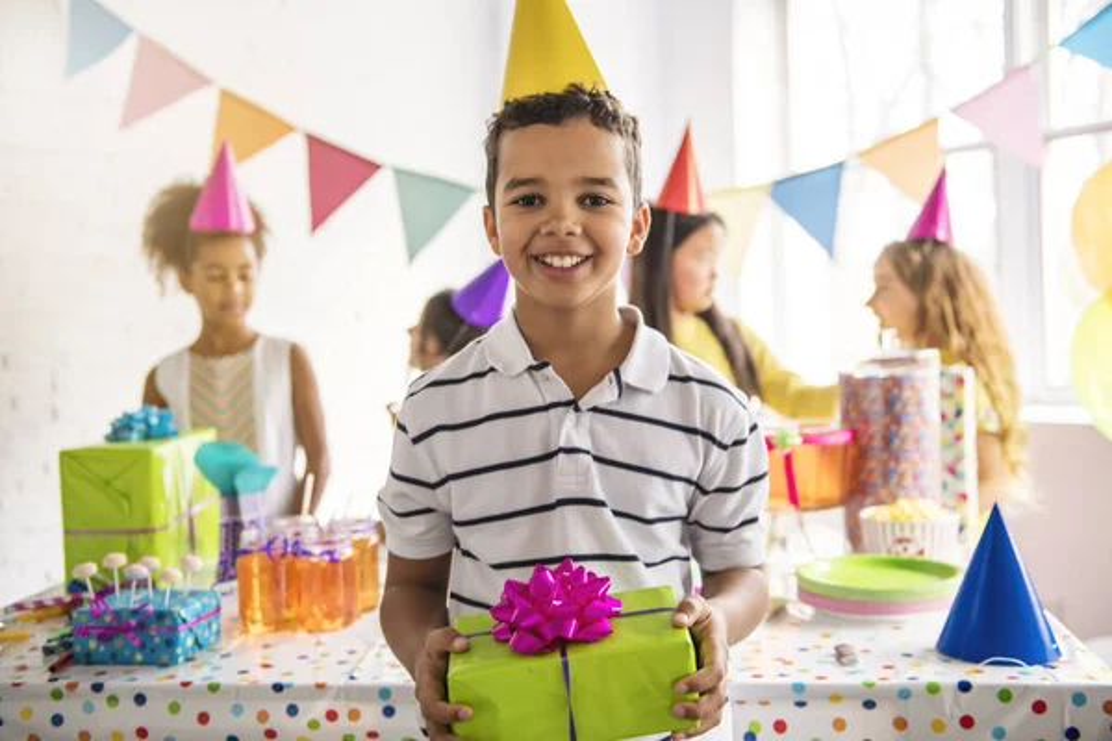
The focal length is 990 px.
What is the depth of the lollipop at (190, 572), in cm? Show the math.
Edges: (184, 555), (189, 591)
Actual span ~ 3.6 cm
Span in the image = sqrt((189 - 184)**2 + (591 - 555)**2) = 36 px
Depth = focal length * actual span / span in the image = 990 * 3.6 / 36 = 99.0 cm
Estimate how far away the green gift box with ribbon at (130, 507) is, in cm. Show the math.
Edges: (61, 502), (220, 502)
Actual span ~ 18.0 cm
Span in the image = 220 - 61 = 159 px
Depth = focal length * actual span / span in the image = 990 * 18.0 / 159 = 112.1 cm
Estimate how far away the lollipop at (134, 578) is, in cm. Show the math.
Edges: (135, 562), (139, 603)
Actual span ~ 4.1 cm
Span in the image = sqrt((139 - 135)**2 + (603 - 562)**2) = 41 px
Depth = focal length * actual span / span in the image = 990 * 4.1 / 41 = 99.0 cm
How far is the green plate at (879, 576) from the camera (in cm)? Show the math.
Edges: (796, 576), (961, 576)
Actual span ~ 18.0 cm
Span in the image = 961 - 796 = 165 px
Depth = focal length * actual span / span in the image = 990 * 18.0 / 165 = 108.0 cm
